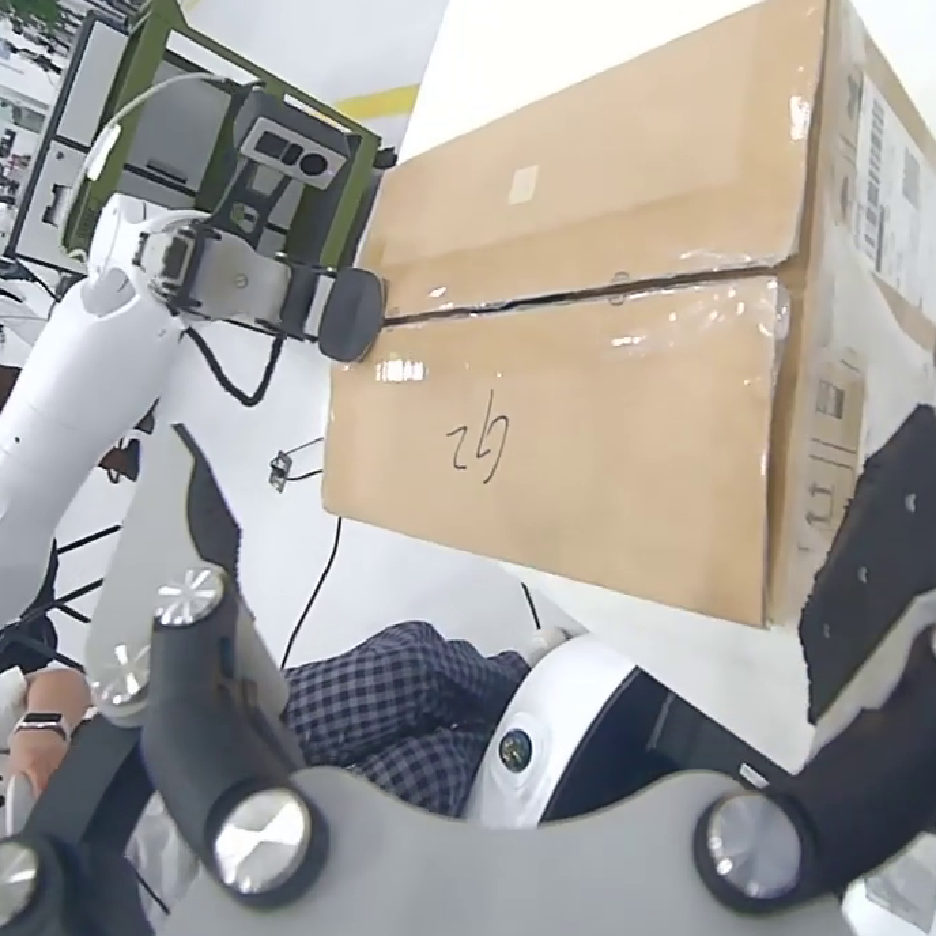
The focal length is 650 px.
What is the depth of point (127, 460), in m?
3.00
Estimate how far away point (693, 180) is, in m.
0.26
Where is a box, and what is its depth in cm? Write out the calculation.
Location: (664, 293)
Edges: (584, 580), (717, 22)
Size in pixels = sqrt((717 - 584)^2 + (580 - 22)^2) = 574 px
Real size ≈ 24.4 cm
Depth = focal length * real size / size in pixels = 650 * 24.4 / 574 = 27.6 cm
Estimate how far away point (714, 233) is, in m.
0.25
